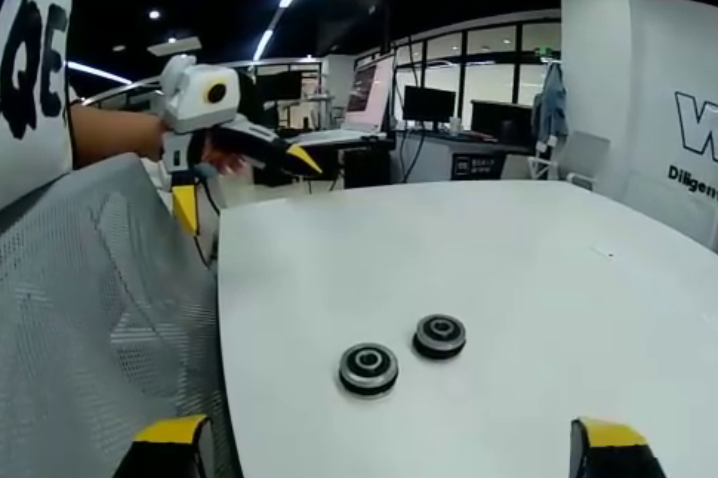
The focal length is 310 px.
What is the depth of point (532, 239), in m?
0.50
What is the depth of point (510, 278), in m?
0.37
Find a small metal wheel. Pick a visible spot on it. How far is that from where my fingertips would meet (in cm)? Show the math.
Where the fingertips would meet: pixel (390, 420), depth: about 12.5 cm
Small metal wheel: pixel (366, 364), depth: about 22.0 cm
Forward = object depth - fingertip depth = 22.0 - 12.5 = 9.5 cm
Right of the fingertips: about -1.5 cm
Down from the fingertips: about 0.1 cm
Distance = sqrt(forward^2 + right^2 + down^2) = sqrt(9.5^2 + (-1.5)^2 + 0.1^2) = 9.6 cm
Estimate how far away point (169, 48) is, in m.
2.59
